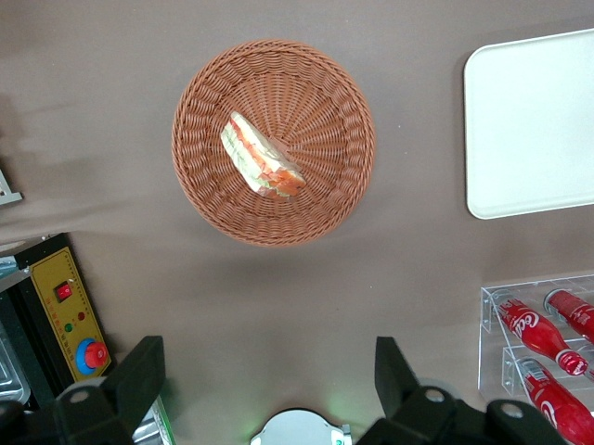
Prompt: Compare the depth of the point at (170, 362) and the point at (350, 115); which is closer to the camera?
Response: Of the point at (170, 362) and the point at (350, 115), the shallower in depth is the point at (350, 115).

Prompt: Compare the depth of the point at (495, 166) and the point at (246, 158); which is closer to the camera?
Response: Of the point at (495, 166) and the point at (246, 158), the shallower in depth is the point at (246, 158).

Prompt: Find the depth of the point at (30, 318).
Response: The distance between the camera and the point at (30, 318) comes out to 516mm.

